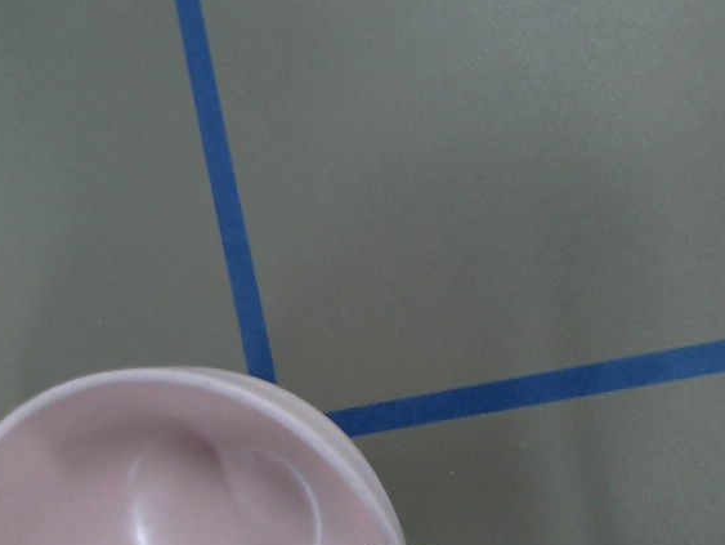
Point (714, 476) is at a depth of 20cm.
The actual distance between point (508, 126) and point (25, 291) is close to 20cm.
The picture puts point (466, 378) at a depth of 21cm.
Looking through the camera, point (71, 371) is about 23cm away.
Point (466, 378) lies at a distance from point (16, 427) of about 14cm.
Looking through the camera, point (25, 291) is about 24cm away.
